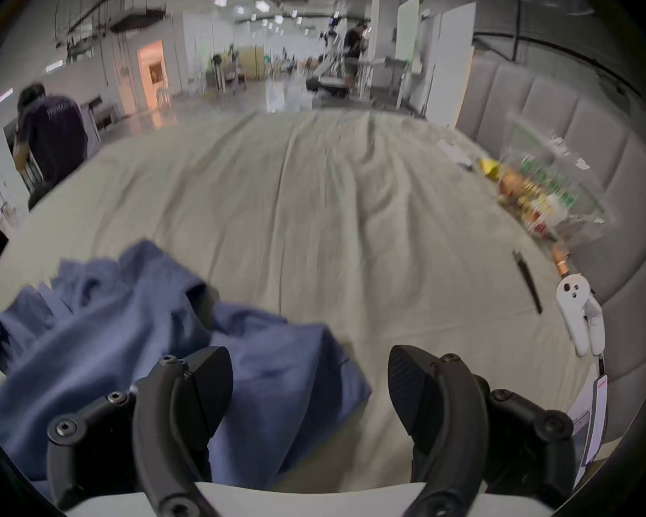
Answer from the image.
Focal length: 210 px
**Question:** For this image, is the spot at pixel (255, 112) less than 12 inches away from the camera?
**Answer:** No

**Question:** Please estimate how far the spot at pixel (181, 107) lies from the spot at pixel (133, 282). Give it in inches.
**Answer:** 211.6 inches

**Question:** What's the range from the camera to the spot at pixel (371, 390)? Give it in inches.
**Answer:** 5.7 inches

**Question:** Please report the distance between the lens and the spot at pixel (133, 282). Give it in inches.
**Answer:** 6.8 inches

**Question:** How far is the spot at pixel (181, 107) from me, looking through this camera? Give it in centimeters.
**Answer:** 320.2 centimeters

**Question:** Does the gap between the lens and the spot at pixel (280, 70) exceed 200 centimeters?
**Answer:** Yes

